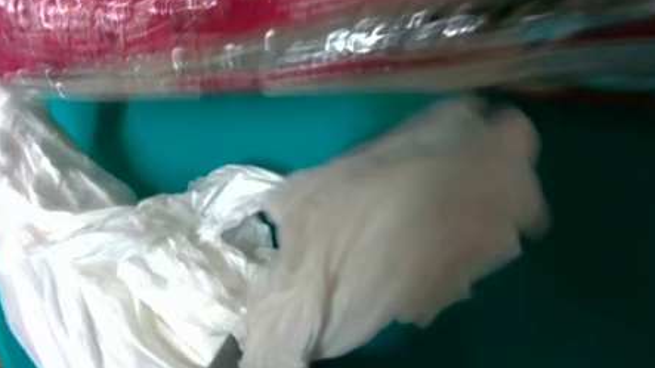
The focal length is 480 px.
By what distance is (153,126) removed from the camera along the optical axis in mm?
114

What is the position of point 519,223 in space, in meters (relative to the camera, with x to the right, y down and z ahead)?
(0.031, 0.007, 0.083)

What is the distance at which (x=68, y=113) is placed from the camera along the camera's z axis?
0.124 metres

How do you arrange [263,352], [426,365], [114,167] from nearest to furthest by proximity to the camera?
1. [263,352]
2. [426,365]
3. [114,167]

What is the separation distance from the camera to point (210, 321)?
0.094 m

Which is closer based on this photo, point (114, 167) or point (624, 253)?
point (624, 253)

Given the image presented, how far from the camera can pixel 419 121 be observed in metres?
0.086

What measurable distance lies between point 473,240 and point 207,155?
6.0 cm

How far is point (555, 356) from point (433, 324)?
0.020 metres

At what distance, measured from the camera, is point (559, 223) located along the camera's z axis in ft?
0.271

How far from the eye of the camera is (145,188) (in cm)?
11.9

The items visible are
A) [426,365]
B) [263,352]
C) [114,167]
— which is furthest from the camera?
[114,167]

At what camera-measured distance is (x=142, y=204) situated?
0.346 feet

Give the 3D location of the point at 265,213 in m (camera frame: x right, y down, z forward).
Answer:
(-0.013, 0.006, 0.098)

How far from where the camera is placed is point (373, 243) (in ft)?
0.260

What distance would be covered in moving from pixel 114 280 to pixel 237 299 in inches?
1.17

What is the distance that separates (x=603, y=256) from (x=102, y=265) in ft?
0.313

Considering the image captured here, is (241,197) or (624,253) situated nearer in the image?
(624,253)

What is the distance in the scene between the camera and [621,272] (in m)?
0.080

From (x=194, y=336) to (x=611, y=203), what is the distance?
0.078m

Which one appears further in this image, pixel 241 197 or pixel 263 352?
pixel 241 197

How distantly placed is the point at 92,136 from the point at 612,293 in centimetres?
11.9

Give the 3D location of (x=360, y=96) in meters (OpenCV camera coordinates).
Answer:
(0.006, -0.016, 0.092)
